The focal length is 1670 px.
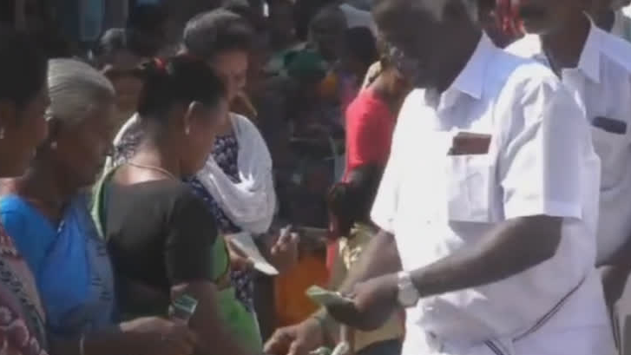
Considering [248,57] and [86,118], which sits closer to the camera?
[86,118]

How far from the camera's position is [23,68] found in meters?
2.73

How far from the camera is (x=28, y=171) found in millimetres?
3313

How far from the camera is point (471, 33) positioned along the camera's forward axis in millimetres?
3263

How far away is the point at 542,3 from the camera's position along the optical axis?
155 inches

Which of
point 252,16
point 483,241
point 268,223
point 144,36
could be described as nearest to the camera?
point 483,241

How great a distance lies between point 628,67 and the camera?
13.6ft

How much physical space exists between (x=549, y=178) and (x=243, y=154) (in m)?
2.30

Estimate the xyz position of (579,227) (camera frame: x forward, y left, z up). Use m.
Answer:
(3.36, -0.53, -0.10)

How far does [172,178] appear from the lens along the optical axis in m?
3.68

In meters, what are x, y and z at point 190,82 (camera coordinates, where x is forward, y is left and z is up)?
(3.82, 0.29, 0.22)

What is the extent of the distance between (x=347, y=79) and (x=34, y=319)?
611cm

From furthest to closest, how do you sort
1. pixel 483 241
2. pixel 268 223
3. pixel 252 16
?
pixel 252 16, pixel 268 223, pixel 483 241

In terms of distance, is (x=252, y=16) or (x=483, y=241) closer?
(x=483, y=241)

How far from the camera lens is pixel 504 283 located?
3282 mm

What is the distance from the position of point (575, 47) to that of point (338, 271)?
1.49 metres

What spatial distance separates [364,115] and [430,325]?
8.65ft

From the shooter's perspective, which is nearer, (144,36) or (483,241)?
(483,241)

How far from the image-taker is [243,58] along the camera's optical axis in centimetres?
566

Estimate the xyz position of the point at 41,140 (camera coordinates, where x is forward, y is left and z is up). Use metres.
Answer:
(2.81, 0.46, 0.06)

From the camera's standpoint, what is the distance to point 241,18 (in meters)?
5.89

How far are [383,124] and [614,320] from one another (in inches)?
78.0

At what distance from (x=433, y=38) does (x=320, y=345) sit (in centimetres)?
87
